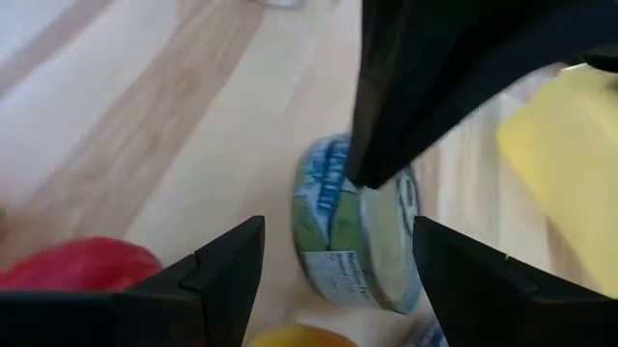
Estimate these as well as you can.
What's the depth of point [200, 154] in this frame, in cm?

About 18 cm

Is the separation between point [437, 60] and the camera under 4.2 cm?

No

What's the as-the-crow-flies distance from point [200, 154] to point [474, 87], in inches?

About 6 in

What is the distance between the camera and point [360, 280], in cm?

About 12 cm

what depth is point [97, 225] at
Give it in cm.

About 15 cm

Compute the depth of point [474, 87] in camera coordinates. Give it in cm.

About 9 cm

